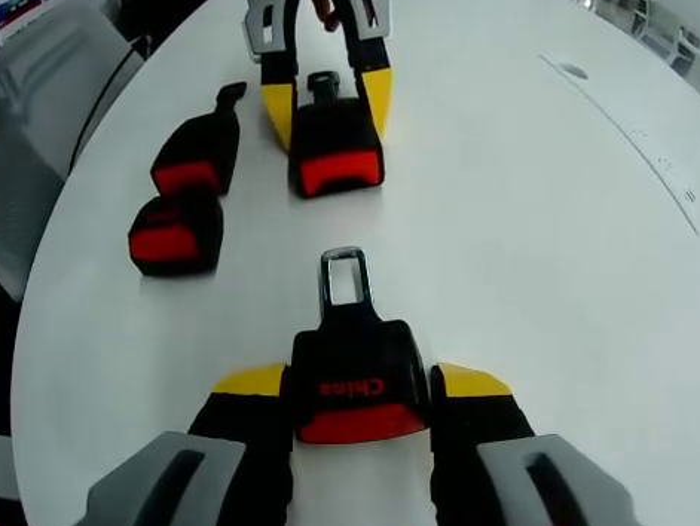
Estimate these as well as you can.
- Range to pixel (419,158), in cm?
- 19.9 cm
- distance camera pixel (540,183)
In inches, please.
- 7.2 in
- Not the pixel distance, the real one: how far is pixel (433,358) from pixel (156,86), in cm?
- 43.0 cm
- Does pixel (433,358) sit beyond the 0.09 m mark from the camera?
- yes
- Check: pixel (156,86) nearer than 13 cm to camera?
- no
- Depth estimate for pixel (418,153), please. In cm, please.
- 20.0 cm
